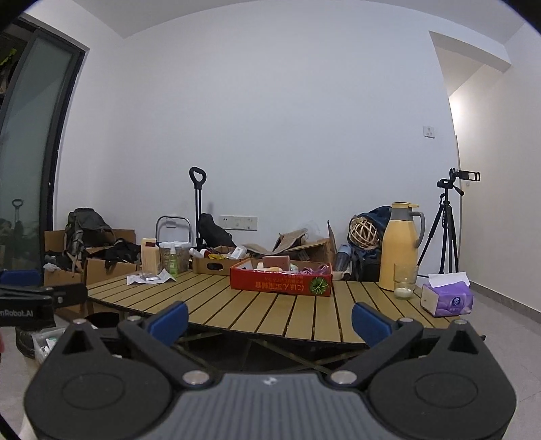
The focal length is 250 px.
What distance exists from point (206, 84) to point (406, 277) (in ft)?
5.89

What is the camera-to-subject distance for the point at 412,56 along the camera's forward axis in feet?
4.18

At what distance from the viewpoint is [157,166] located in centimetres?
166.9

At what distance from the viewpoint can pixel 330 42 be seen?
1.38 meters

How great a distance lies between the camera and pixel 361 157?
1438mm

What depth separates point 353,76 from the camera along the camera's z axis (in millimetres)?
1384

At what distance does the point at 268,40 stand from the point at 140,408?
6.967ft

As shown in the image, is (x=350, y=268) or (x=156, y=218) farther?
(x=156, y=218)

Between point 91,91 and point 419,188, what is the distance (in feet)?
9.04

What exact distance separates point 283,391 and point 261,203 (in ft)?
5.08

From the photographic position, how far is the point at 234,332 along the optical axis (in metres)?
0.50

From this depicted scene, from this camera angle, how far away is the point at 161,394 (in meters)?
0.05

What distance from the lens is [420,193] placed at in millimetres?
1387

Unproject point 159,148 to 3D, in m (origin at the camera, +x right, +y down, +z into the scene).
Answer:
(-0.835, -0.719, 1.654)

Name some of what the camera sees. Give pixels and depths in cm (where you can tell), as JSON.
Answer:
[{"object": "glass", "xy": [404, 281]}, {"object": "purple tissue box", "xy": [446, 299], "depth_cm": 51.6}]

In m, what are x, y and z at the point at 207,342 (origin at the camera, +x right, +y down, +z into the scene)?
(-0.178, 0.267, 0.644)

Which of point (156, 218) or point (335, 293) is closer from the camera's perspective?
point (335, 293)

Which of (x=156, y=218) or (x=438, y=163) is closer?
(x=438, y=163)
